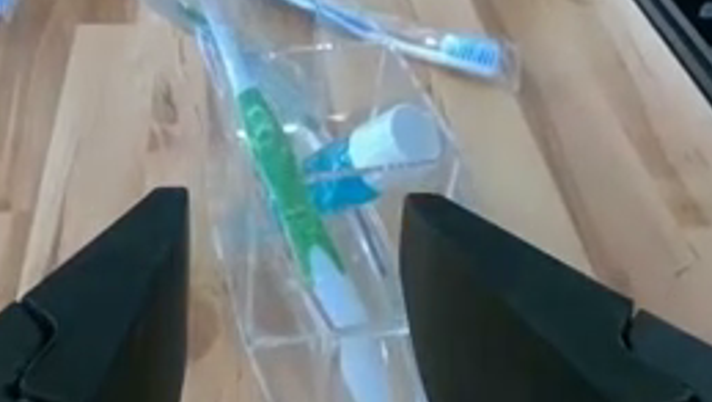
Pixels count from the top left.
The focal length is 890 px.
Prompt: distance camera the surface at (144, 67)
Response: The surface at (144, 67) appears at a camera distance of 436 millimeters.

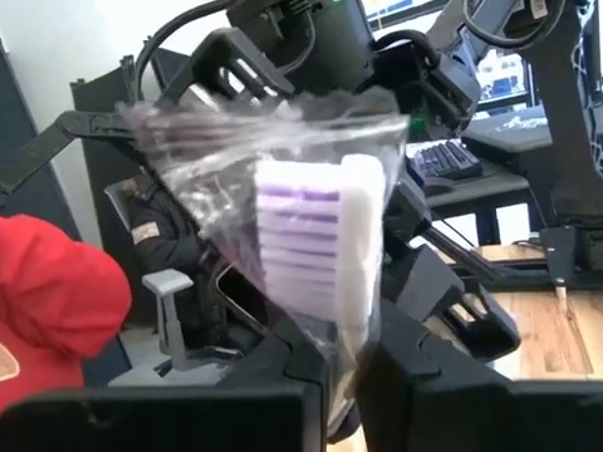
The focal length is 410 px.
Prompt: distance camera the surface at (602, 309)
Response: The surface at (602, 309) appears at a camera distance of 510 millimeters.

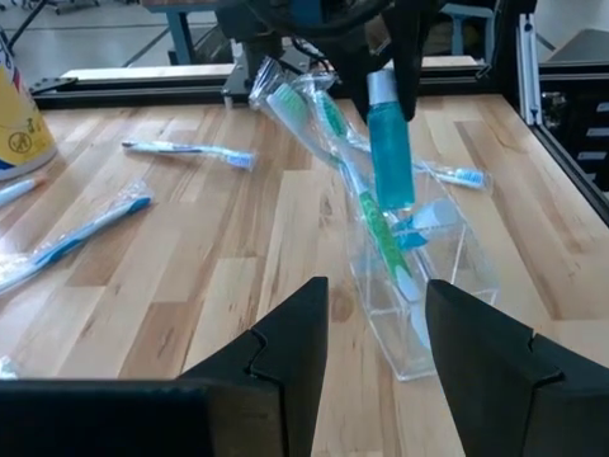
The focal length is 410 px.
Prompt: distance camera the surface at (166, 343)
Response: The surface at (166, 343) appears at a camera distance of 308 millimeters.

